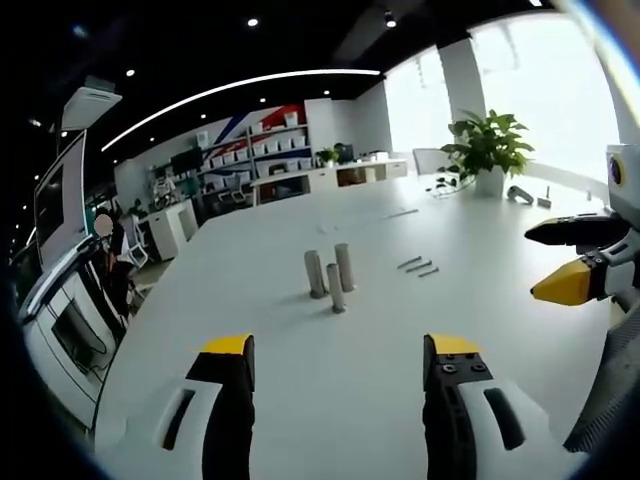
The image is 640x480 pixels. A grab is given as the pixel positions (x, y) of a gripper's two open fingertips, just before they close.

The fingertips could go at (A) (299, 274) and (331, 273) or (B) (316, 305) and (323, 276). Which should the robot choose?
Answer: A

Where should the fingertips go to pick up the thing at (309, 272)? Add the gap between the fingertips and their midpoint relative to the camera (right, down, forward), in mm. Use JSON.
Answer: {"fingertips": [[306, 278], [323, 267]], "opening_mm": 32, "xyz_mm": [-24, 38, 280]}

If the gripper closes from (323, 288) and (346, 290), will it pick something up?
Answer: Yes

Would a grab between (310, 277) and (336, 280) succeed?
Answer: No

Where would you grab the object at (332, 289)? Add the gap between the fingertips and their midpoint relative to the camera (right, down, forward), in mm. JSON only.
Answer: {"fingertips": [[312, 289], [359, 286]], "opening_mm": 55, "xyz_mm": [2, 51, 245]}

